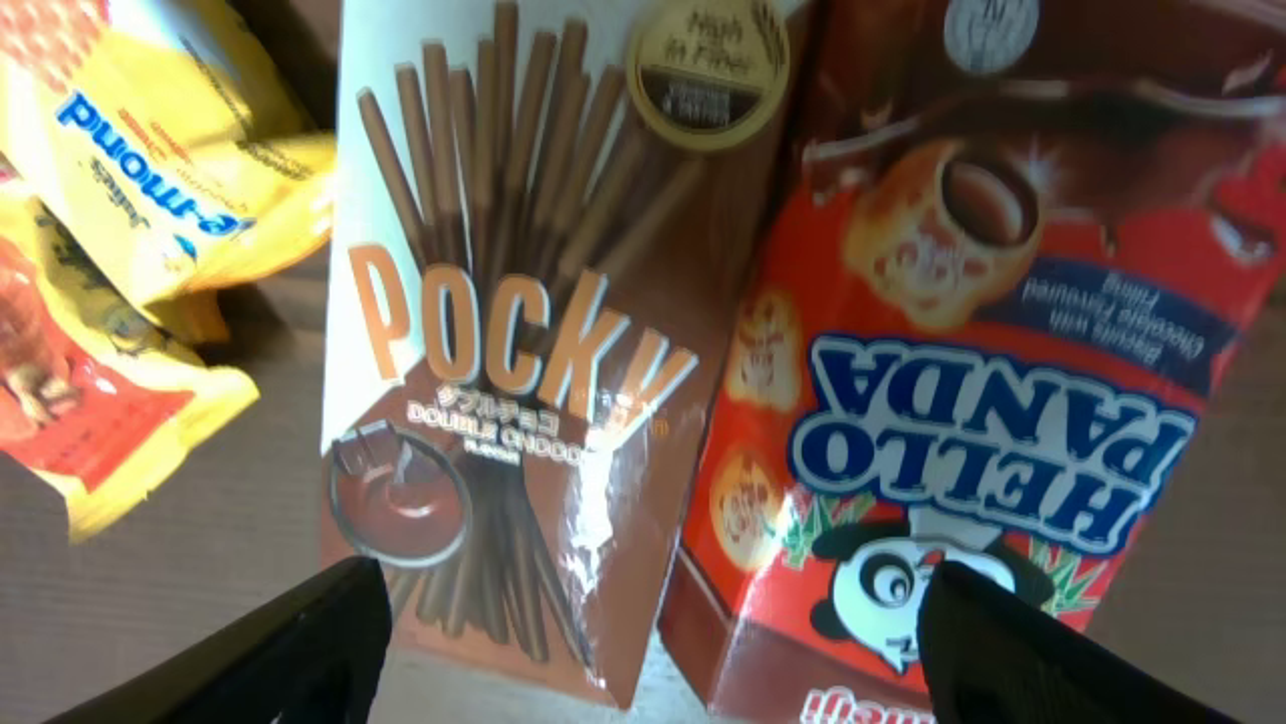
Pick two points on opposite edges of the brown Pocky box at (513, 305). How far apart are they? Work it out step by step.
True size ≈ 7.1 cm
Opposite edges: (333, 261), (721, 356)
Size in pixels = √((721 − 333)² + (356 − 261)²) = 399 px
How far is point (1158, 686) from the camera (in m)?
0.06
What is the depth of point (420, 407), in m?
0.12
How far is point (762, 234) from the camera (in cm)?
10.6
